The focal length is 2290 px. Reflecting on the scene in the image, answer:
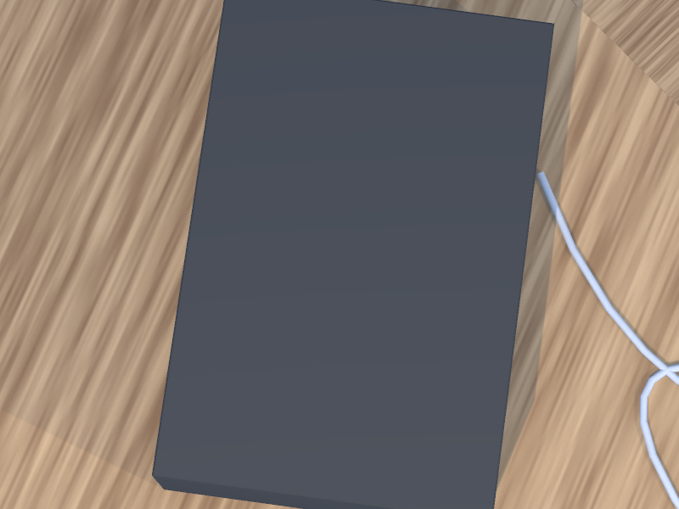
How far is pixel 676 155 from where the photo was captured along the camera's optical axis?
40.50 inches

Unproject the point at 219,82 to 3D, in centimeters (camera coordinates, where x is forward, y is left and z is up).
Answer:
(95.3, 5.0, 7.2)

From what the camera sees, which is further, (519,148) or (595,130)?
(595,130)

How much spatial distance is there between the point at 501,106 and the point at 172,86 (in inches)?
6.46

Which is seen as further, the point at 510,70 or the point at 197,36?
the point at 197,36

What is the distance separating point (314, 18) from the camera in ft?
3.144

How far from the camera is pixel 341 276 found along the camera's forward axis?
36.97 inches

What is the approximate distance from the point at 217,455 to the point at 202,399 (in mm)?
24

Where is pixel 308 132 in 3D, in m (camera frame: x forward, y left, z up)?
(0.950, 0.013, 0.051)

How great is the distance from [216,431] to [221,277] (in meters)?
0.063

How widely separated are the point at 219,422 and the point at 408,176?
12.8cm

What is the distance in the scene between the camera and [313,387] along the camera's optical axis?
3.054ft

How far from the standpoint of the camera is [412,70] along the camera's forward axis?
955 mm

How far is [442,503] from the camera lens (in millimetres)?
923

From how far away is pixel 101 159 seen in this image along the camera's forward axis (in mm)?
1026

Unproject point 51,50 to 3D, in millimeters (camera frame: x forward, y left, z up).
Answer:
(1035, 130, 92)

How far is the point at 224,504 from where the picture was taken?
999 mm

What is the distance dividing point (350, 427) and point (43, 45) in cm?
24.0

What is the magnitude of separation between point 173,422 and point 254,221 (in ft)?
0.291

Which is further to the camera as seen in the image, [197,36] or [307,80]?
[197,36]

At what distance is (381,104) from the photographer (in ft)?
3.123
